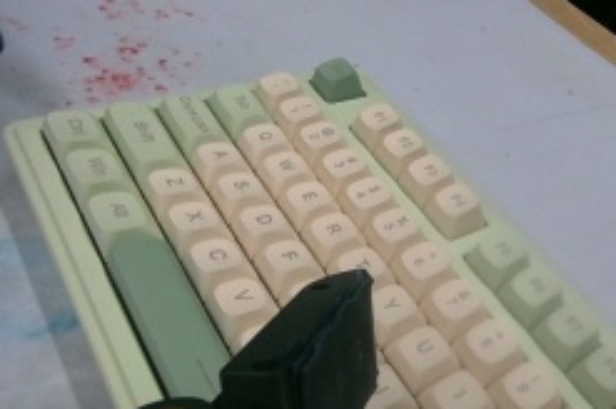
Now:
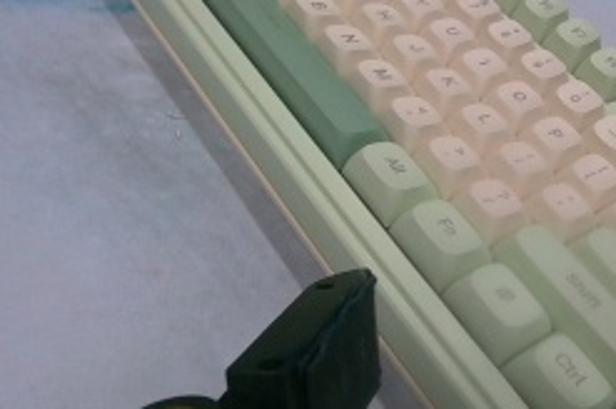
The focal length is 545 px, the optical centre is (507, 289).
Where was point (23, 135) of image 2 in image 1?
out of view
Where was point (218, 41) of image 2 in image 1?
out of view
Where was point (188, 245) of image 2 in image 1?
out of view
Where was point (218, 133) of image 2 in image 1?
out of view
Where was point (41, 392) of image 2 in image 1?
out of view
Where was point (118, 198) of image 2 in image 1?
out of view
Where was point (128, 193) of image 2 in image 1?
out of view
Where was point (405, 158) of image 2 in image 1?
out of view
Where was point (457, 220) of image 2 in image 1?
out of view
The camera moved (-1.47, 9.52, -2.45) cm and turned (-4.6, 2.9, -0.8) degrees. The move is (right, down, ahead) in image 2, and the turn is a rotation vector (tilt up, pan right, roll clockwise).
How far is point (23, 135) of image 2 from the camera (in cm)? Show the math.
Same point in image 1: out of view, so can't triangulate
Estimated depth ~ 14.6 cm
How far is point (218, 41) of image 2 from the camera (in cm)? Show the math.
Same point in image 1: out of view, so can't triangulate
Estimated depth ~ 16.4 cm
